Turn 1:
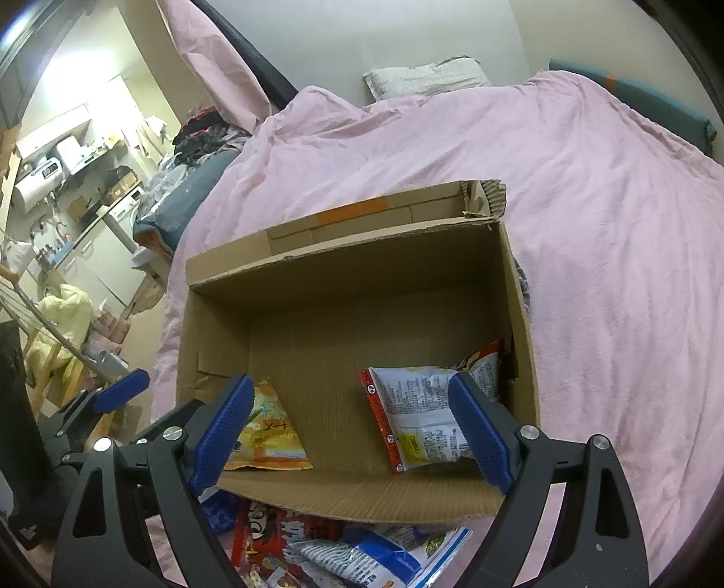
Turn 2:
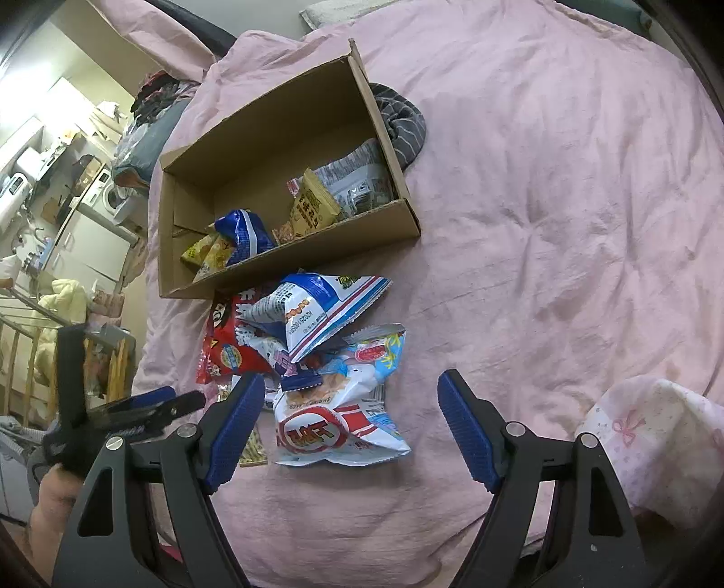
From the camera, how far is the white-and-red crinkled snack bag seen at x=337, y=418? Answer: Approx. 152 mm.
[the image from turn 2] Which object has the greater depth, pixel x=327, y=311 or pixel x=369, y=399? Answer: Pixel x=327, y=311.
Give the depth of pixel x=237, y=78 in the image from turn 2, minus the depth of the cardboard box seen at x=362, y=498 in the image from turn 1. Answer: 501 mm.
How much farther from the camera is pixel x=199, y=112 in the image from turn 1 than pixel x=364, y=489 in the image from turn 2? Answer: 654 mm.
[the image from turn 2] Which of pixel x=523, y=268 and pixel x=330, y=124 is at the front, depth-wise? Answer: Pixel x=523, y=268.
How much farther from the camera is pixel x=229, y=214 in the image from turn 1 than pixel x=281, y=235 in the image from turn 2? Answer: 227 mm.
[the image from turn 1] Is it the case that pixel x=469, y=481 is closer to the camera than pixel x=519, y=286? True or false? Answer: False.
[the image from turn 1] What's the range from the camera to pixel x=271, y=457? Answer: Approx. 230 mm.
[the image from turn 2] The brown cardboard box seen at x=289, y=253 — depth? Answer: Approx. 225 mm.
